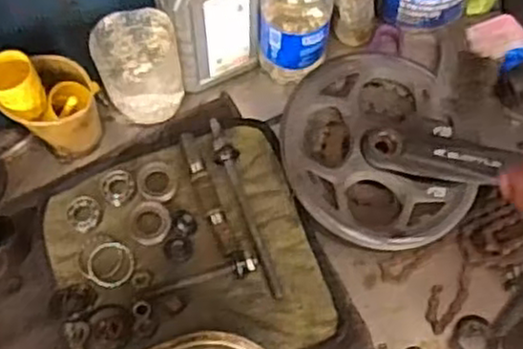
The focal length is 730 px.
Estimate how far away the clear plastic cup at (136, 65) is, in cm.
64.7
